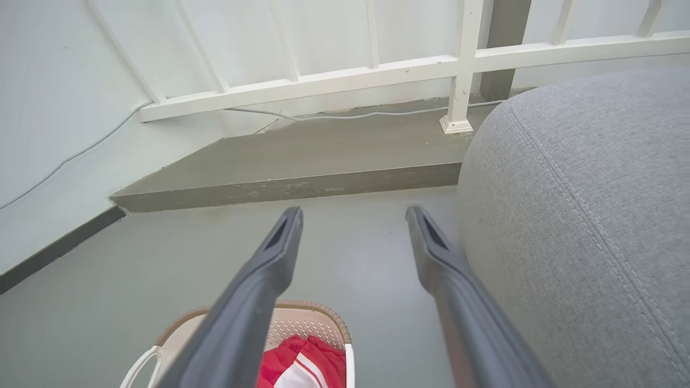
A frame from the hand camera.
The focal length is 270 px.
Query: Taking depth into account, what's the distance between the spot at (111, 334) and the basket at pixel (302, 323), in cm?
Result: 45.8
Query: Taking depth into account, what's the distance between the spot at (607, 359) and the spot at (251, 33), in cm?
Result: 96.4
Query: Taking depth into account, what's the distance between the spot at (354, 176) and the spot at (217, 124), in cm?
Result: 53.3
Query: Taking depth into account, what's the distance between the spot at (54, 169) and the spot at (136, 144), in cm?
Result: 19.6
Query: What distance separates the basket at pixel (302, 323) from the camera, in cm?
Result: 40.3
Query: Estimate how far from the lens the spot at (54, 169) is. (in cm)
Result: 64.4
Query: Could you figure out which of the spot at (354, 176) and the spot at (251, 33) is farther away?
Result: spot at (251, 33)
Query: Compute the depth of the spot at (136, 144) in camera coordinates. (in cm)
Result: 74.5
